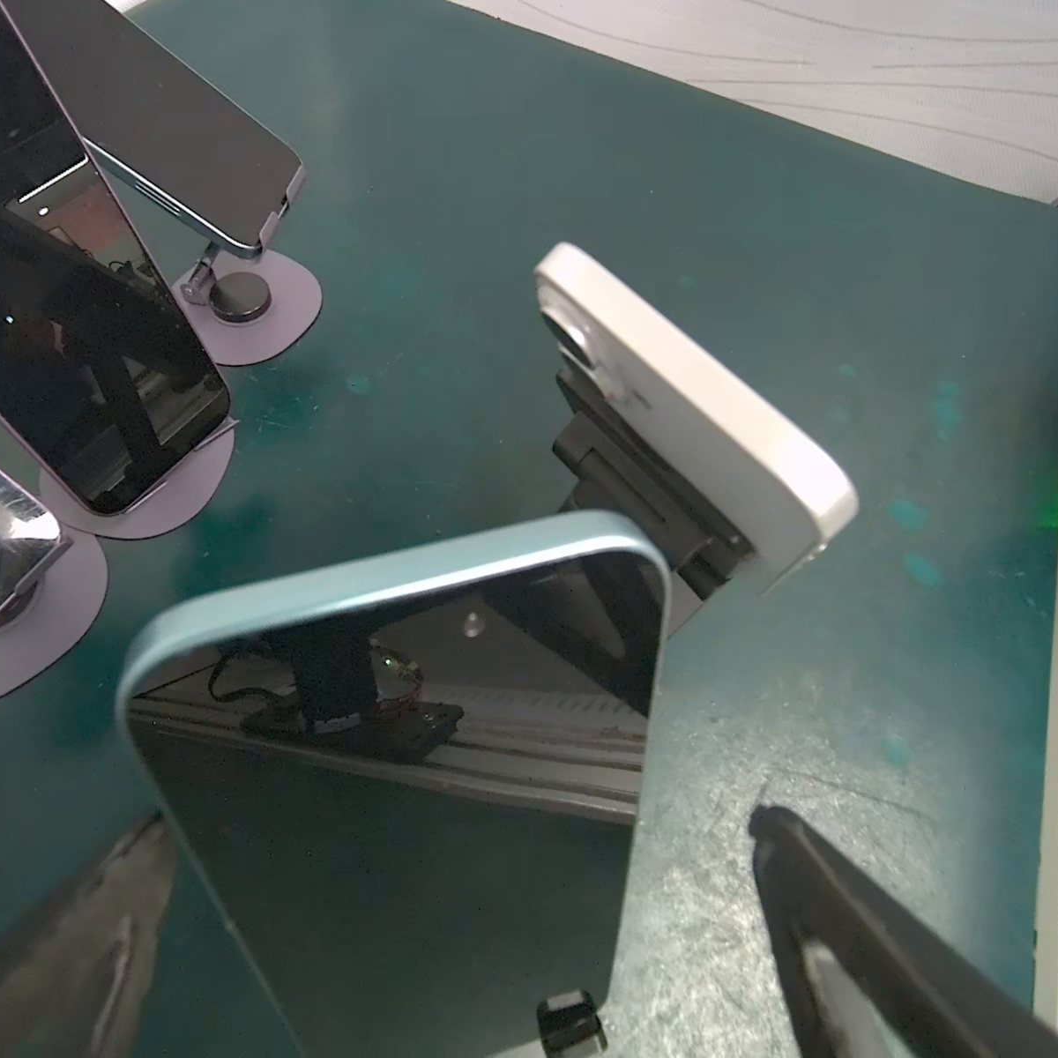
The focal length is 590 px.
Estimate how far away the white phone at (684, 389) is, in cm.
10.1
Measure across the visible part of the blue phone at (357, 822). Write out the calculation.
Real size ≈ 7.0 cm
Edge pixels: (191, 860), (642, 758)
Apparent size = sqrt((642 - 191)^2 + (860 - 758)^2) = 462 px
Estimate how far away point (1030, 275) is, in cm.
38.4
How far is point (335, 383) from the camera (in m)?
0.31
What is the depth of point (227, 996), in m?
0.19
